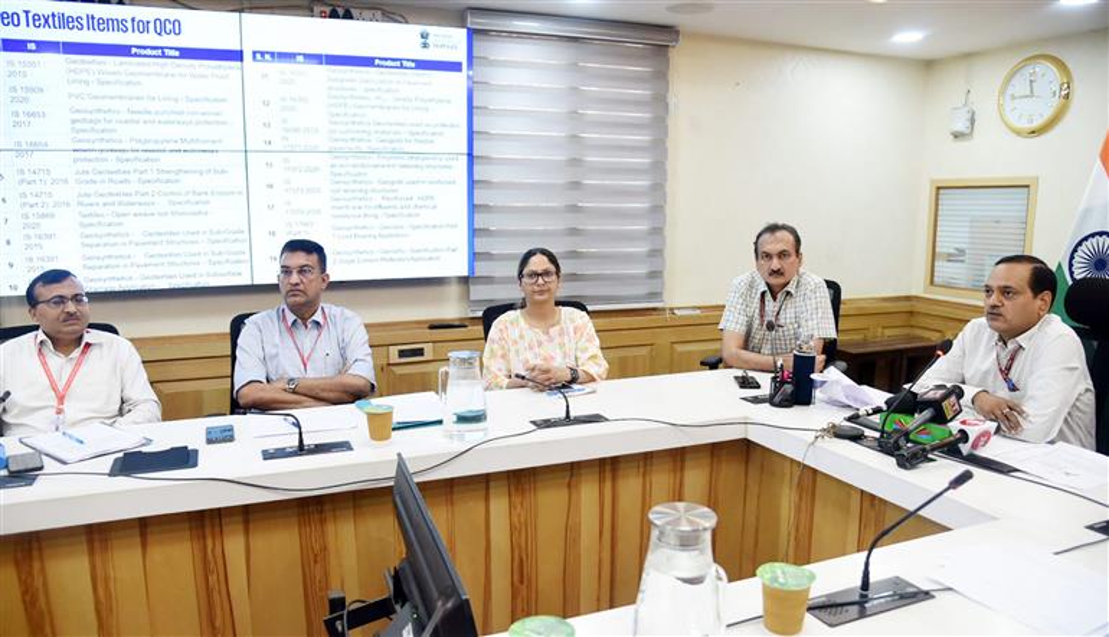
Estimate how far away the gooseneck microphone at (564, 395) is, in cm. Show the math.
Opposite edges: (514, 376), (607, 420)
Actual span across the view: about 29.1 cm
Span in the image = sqrt((607 - 514)^2 + (420 - 376)^2) = 103 px
Focal length: about 700 px
Depth = focal length * actual span / span in the image = 700 * 29.1 / 103 = 197.8 cm
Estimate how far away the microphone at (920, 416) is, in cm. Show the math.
Opposite edges: (880, 426), (961, 404)
Actual span across the view: about 21.6 cm
Span in the image = sqrt((961 - 880)^2 + (426 - 404)^2) = 84 px
Depth = focal length * actual span / span in the image = 700 * 21.6 / 84 = 180.0 cm
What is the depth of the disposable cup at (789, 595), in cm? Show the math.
Opposite edges: (785, 562), (785, 636)
Actual span across the view: about 10.5 cm
Span in the image = 636 - 562 = 74 px
Depth = focal length * actual span / span in the image = 700 * 10.5 / 74 = 99.3 cm
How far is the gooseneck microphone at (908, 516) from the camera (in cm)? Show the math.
Opposite edges: (969, 469), (859, 593)
Actual span across the view: about 26.5 cm
Span in the image = sqrt((969 - 859)^2 + (593 - 469)^2) = 166 px
Depth = focal length * actual span / span in the image = 700 * 26.5 / 166 = 111.7 cm
